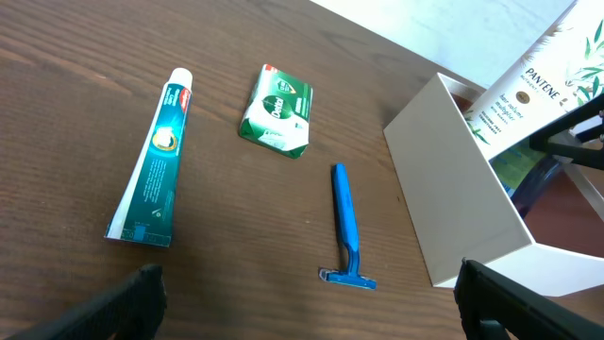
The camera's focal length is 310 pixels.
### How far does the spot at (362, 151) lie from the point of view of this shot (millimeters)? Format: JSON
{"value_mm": 334}

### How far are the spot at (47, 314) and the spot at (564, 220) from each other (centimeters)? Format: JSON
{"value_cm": 45.9}

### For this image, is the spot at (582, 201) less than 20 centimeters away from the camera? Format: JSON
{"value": false}

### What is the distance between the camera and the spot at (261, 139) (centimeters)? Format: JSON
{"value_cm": 26.0}

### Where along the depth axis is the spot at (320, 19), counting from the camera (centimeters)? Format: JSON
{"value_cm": 49.4}

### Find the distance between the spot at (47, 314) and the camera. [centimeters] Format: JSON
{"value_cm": 14.3}

